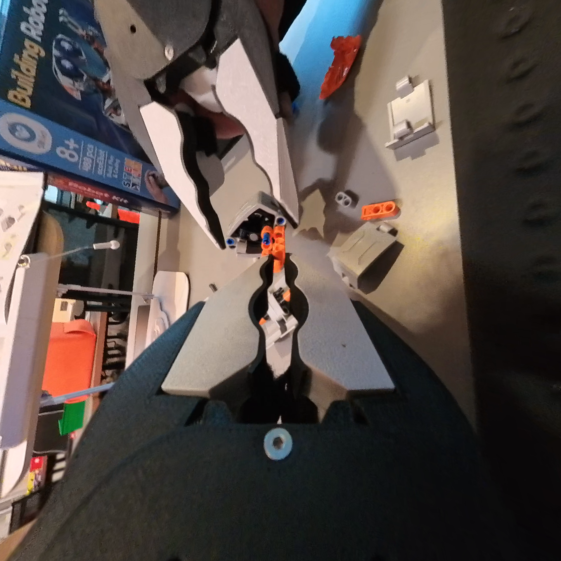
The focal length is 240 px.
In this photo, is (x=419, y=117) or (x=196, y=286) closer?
(x=419, y=117)

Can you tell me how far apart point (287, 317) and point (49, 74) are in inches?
17.47

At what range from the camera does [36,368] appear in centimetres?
27.4

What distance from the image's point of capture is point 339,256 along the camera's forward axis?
155 mm

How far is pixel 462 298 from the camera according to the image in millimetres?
123

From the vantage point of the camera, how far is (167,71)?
0.136m

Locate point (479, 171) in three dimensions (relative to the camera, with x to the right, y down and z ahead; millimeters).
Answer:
(94, -51, 111)

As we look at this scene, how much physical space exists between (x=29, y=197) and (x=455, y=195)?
437 millimetres

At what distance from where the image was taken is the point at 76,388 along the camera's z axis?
135.1 centimetres

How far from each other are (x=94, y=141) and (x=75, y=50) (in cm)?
12.3

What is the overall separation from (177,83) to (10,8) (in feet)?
1.196

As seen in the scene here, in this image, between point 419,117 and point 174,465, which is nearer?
point 174,465

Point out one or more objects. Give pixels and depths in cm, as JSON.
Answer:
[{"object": "blue box", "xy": [60, 121], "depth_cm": 31.2}, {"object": "grey block", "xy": [252, 218], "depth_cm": 16.7}, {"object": "orange beam", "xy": [278, 242], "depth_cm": 14.7}]

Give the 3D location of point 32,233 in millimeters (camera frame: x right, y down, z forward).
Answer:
(-300, -57, 284)

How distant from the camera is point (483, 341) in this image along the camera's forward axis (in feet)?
0.351

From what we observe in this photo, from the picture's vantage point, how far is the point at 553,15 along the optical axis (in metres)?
0.096

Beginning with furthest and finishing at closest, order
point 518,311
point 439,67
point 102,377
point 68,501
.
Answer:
point 102,377
point 439,67
point 518,311
point 68,501

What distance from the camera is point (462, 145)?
0.119 meters
